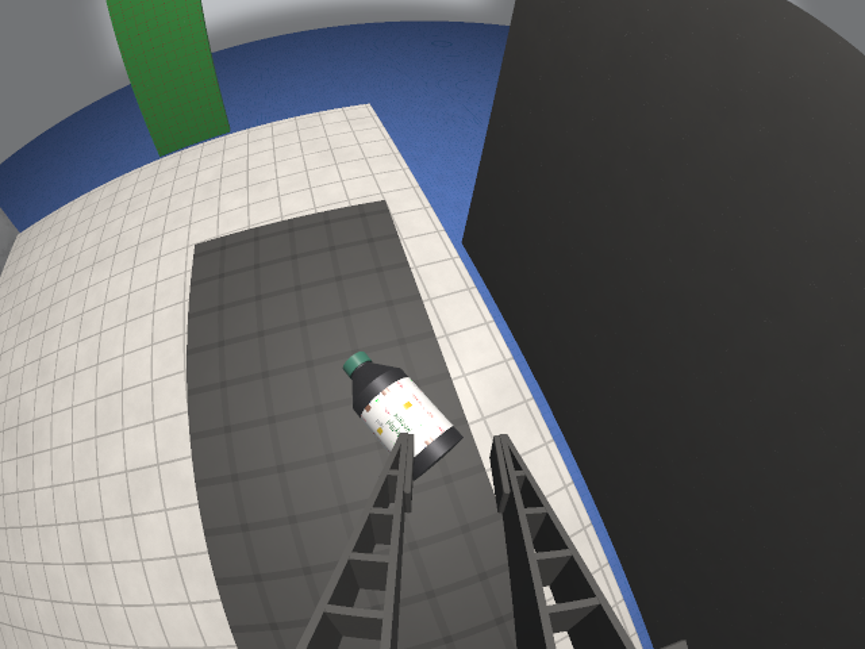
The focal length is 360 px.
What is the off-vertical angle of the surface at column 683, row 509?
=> About 0°.
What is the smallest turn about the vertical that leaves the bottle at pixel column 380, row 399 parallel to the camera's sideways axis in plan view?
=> About 48°.
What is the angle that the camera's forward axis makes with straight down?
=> About 30°.
